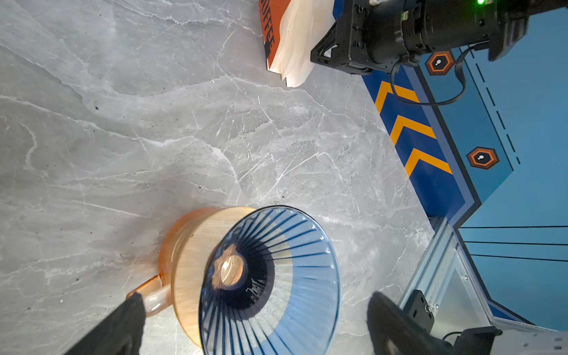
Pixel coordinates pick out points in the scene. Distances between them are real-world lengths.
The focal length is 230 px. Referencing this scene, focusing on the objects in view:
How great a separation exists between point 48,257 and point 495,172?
2.309 feet

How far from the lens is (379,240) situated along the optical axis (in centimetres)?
44.6

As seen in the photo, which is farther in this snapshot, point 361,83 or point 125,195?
point 361,83

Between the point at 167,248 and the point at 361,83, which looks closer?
the point at 167,248

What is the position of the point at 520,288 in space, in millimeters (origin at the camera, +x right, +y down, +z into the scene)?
(519, 230, 579)

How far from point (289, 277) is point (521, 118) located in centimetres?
51.0

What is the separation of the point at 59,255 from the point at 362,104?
0.515 meters

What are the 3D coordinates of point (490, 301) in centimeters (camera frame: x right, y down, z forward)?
(50.7, 28.7, 64.2)

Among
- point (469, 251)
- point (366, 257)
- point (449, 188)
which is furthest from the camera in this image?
point (469, 251)

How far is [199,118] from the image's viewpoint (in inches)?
11.02

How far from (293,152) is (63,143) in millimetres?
276

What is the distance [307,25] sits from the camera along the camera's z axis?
299 mm

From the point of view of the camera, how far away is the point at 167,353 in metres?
0.219

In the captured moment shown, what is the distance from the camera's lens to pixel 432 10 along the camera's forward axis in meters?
0.213

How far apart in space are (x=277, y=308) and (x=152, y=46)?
29.8 cm

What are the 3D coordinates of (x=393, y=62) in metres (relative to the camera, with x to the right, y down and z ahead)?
(0.122, -0.123, 0.277)

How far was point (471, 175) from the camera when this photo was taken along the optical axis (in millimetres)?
534

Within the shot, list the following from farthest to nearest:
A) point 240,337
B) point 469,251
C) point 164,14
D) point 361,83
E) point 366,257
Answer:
1. point 469,251
2. point 361,83
3. point 366,257
4. point 164,14
5. point 240,337

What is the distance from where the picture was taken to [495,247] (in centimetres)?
57.4

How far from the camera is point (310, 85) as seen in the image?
41.1cm

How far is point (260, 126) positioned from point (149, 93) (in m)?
0.147

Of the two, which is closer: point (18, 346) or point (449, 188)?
point (18, 346)

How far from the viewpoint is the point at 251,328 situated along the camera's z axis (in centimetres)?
16.1
